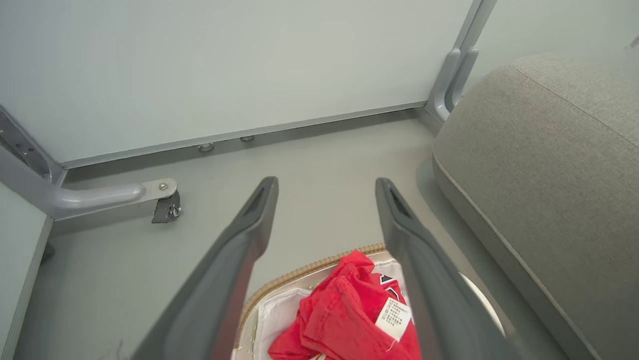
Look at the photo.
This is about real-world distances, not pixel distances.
<question>Give me the direct distance from point 228,134 to point 359,78.</question>
<answer>13.6 in</answer>
<question>Between point 344,283 and point 99,283, which is further from where the shot was taken?</question>
<answer>point 99,283</answer>
<question>From this vantage point, how far off is point 232,44?</question>
<answer>17.3 in</answer>
<question>Please report the distance between the lens and point 228,134.</question>
<answer>22.7 in</answer>
